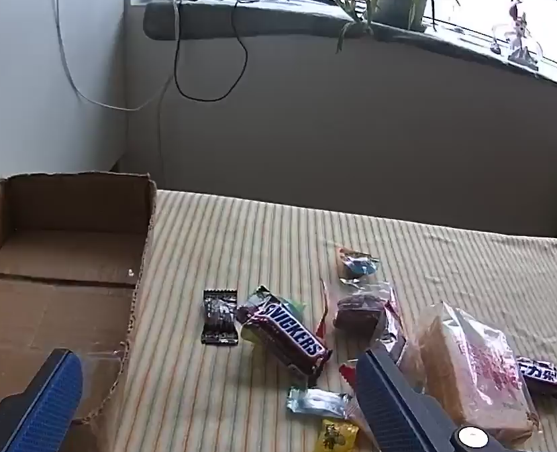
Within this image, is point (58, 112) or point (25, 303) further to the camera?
point (58, 112)

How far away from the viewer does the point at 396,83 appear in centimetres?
76.4

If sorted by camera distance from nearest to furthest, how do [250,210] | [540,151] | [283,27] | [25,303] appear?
[25,303], [250,210], [283,27], [540,151]

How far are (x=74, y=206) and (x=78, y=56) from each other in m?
0.315

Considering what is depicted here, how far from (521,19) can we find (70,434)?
1.185 m

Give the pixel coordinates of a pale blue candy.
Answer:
(316, 402)

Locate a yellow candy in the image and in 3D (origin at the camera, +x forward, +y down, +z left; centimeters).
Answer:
[331, 446], at (23.2, 13.7, -3.7)

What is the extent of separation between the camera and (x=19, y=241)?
0.351 m

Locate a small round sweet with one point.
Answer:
[356, 262]

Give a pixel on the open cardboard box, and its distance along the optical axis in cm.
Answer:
[23, 306], 28.8 cm

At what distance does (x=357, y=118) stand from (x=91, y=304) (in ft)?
2.130

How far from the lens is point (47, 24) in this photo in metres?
0.431

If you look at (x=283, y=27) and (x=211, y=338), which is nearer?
(x=211, y=338)

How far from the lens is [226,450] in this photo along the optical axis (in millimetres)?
227

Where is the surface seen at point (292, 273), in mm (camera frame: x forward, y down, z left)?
(383, 44, -13)

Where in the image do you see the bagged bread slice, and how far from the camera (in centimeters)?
(478, 380), 24.3 centimeters

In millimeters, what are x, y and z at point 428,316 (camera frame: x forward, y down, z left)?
(359, 81, -141)

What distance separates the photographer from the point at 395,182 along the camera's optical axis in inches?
34.30

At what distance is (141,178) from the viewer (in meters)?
0.368

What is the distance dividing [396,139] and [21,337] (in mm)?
761

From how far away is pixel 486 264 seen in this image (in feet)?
1.442

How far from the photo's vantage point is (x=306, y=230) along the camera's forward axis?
0.444 m

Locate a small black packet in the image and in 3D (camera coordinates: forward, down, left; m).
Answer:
(219, 318), at (0.312, 0.072, 0.045)
